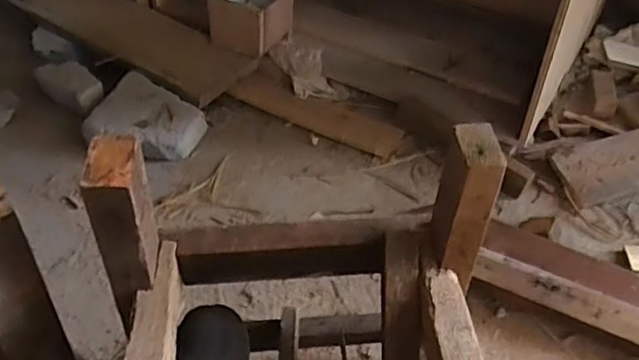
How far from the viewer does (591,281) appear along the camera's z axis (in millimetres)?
907

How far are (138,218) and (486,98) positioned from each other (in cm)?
85.8

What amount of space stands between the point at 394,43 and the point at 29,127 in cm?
80.7

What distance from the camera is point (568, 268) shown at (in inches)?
36.22

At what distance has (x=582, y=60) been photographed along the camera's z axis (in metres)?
1.320

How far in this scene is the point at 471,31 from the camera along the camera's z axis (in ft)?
4.336

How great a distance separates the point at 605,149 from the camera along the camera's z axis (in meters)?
1.102

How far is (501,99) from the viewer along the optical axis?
1.173 metres

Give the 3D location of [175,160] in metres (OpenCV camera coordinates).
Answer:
(-0.277, -0.038, 1.141)

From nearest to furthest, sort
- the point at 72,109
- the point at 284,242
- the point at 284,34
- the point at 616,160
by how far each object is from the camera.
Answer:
the point at 284,242, the point at 616,160, the point at 72,109, the point at 284,34

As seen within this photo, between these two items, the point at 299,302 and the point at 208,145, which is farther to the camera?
the point at 208,145

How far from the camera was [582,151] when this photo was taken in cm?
110.3

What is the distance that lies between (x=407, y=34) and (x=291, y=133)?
391 mm

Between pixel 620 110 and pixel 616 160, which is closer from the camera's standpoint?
pixel 616 160

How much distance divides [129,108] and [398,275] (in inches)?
29.40

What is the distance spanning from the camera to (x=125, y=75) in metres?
1.219

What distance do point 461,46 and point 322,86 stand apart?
32.7 centimetres

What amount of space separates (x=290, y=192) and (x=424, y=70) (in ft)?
1.416

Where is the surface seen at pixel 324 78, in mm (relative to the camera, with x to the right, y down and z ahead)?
(10, -218, 1274)

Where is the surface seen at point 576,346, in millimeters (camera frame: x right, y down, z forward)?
(368, 239, 851)

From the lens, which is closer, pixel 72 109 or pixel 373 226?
pixel 373 226

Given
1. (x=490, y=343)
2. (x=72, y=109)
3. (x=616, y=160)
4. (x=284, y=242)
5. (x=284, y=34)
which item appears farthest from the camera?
(x=284, y=34)

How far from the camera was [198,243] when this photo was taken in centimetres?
62.5
